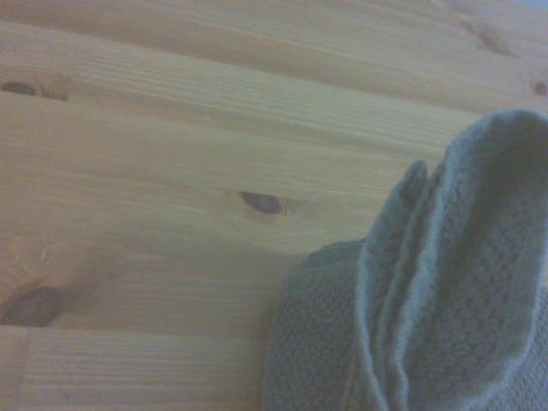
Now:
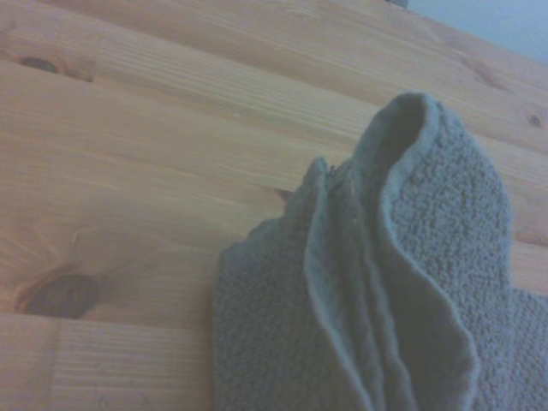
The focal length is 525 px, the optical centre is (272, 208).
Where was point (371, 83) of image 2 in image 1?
[354, 66]
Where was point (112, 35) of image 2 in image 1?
[88, 49]
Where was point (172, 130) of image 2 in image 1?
[141, 141]
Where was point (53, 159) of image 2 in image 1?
[28, 181]
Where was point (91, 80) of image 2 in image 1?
[65, 98]
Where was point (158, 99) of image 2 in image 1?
[130, 110]
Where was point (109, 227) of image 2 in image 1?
[76, 241]
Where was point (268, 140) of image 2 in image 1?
[236, 141]
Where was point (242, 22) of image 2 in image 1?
[221, 16]
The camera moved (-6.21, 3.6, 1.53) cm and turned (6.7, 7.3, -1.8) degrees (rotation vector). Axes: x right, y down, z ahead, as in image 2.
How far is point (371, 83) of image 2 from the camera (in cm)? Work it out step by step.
Match in image 1: (354, 66)
Lens distortion: small
With the camera's turn undone = (354, 66) rotated by (-6.7, -7.3, 1.8) degrees = (289, 133)
Shift in x = 289 − 371 = -82 px
Pixels from centre = 289 − 272 = 17 px
Depth = (focal length × move right − pixels from centre × move ahead) ÷ shift = (525 × (-6.21) − 17 × 1.53) ÷ (-82) = (-3260.25 − 26.01) ÷ (-82) = -3286.26 ÷ (-82) = 40.1 cm
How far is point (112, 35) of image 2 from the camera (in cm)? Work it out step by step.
Match in image 1: (88, 49)
Lens distortion: small
With the camera's turn undone = (88, 49) rotated by (-6.7, -7.3, 1.8) degrees = (20, 101)
Shift in x = 20 − 112 = -92 px
Pixels from centre = 20 − 272 = -252 px
Depth = (focal length × move right − pixels from centre × move ahead) ÷ shift = (525 × (-6.21) − (-252) × 1.53) ÷ (-92) = (-3260.25 − (-385.56)) ÷ (-92) = -2874.69 ÷ (-92) = 31.2 cm
